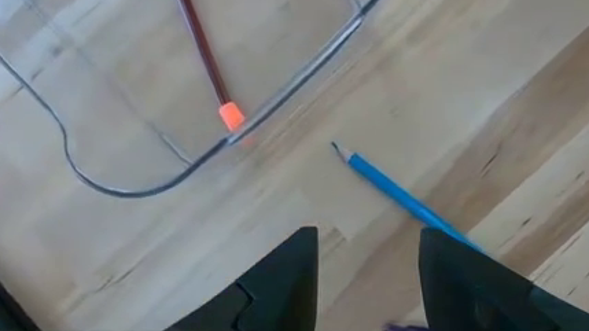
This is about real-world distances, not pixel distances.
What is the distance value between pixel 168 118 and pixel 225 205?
0.211ft

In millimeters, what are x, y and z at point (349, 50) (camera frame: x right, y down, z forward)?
(34, -71, 275)

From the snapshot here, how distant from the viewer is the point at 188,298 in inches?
10.85

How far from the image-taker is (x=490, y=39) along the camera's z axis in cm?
26.7

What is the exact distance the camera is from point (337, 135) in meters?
0.273

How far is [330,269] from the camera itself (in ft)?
0.882

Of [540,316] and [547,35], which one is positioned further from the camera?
[547,35]

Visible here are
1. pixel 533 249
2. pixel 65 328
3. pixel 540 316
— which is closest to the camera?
pixel 540 316

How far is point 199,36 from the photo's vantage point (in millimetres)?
282

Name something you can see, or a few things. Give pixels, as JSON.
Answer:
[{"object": "clear round-cornered bin", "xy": [128, 176]}]

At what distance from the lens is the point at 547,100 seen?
26.2 centimetres

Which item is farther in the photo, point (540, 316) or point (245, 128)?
point (245, 128)

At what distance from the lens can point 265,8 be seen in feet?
0.921

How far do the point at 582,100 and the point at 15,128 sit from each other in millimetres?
352

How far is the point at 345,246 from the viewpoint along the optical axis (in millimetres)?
269

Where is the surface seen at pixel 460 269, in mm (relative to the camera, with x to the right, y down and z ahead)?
(30, 19, 79)

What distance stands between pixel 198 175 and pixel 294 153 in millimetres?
60

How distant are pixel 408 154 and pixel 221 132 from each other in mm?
115
